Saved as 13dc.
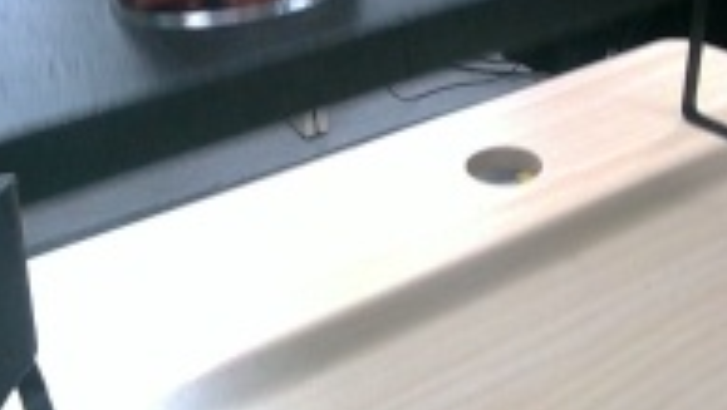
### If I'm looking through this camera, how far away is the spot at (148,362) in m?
Roughly 0.408 m

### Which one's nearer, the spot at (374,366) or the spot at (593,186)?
The spot at (374,366)

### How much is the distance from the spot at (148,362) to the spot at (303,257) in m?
Roughly 0.106 m

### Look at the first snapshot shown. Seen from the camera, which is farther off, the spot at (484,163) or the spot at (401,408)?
The spot at (484,163)

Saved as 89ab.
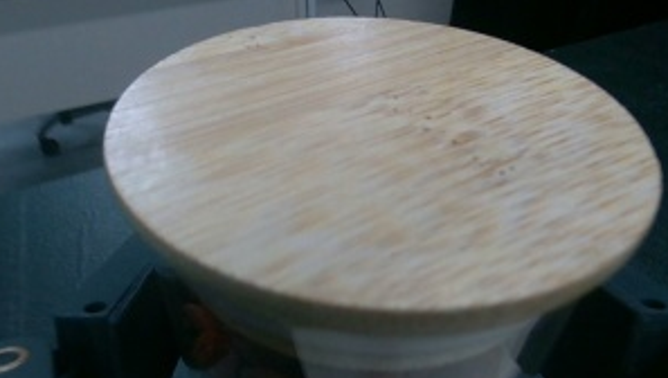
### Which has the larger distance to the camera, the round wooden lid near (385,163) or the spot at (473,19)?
The spot at (473,19)

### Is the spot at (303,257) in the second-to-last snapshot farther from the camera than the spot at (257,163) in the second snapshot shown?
Yes

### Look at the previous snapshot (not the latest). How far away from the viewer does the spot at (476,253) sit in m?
Roughly 0.457 m

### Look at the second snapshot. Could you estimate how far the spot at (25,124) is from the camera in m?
Roughly 1.974 m

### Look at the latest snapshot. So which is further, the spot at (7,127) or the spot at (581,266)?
The spot at (7,127)

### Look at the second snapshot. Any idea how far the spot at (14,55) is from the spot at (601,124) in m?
Roughly 1.535 m

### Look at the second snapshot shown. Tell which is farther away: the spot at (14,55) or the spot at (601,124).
The spot at (14,55)

